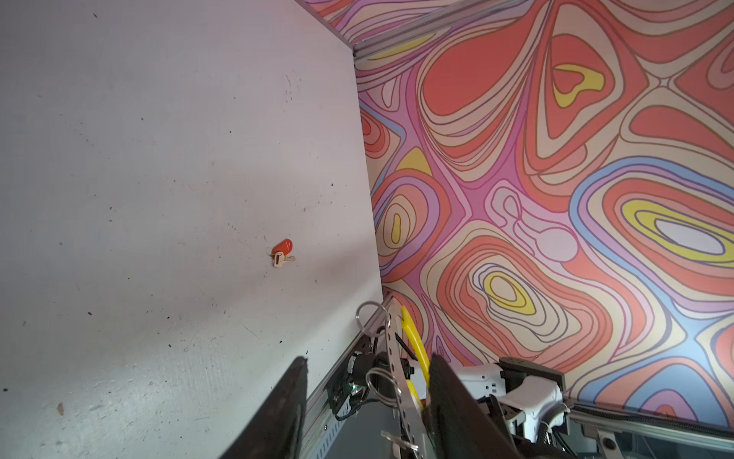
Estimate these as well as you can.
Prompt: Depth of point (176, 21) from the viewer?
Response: 30.8 centimeters

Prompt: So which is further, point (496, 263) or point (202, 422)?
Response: point (496, 263)

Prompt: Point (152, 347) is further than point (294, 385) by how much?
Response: 19.2 centimeters

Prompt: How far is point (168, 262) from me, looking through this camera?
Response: 28.6 centimeters

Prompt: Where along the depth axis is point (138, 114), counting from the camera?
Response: 26.9 centimeters

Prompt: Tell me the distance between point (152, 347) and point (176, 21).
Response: 35.0 centimeters

